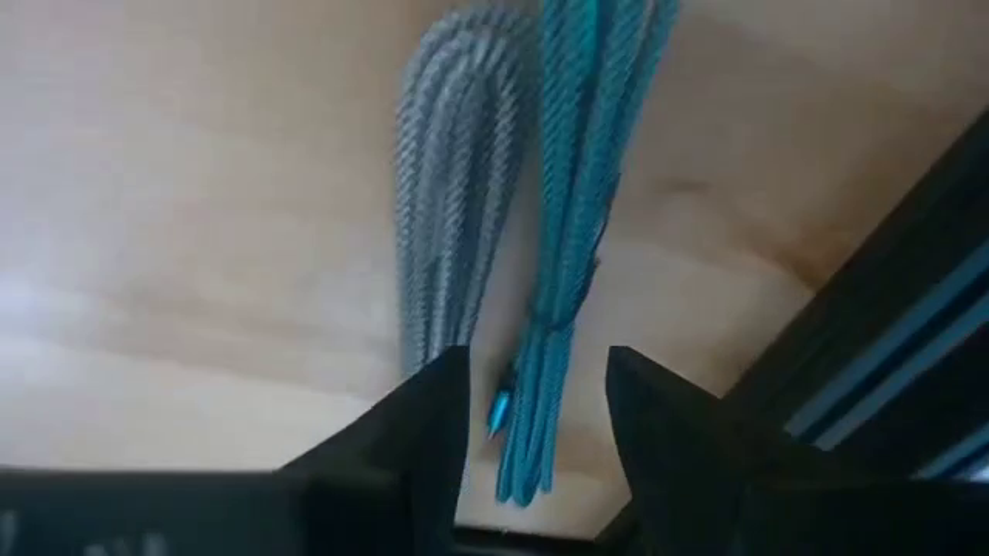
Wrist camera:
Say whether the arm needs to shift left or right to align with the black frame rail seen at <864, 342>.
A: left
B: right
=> B
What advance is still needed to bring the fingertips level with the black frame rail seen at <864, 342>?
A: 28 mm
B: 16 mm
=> B
